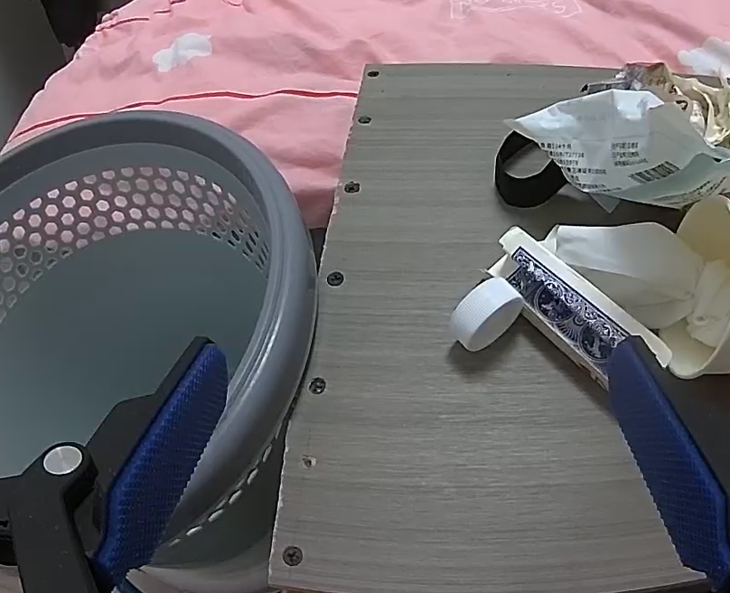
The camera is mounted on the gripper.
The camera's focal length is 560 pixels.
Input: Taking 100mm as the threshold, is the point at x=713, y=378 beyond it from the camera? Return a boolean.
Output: true
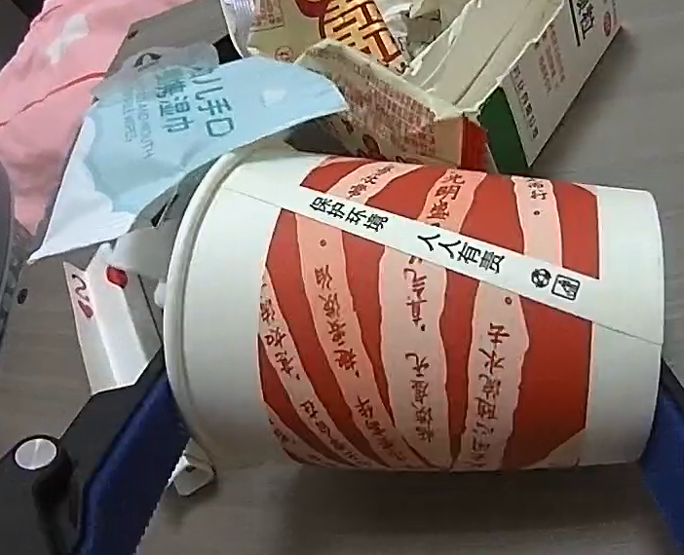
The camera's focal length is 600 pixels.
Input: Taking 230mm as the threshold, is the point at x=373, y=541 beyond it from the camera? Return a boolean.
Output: false
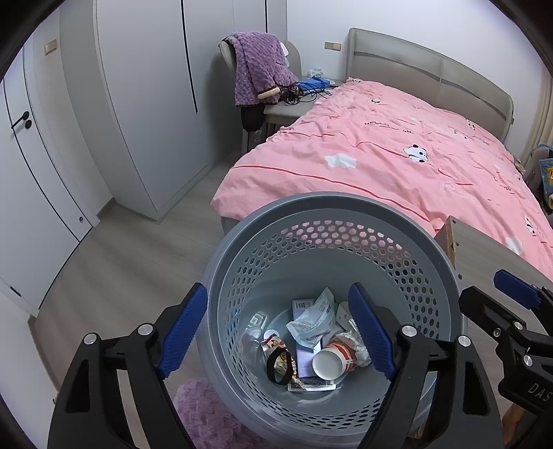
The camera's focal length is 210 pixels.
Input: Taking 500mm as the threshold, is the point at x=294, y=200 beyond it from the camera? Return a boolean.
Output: false
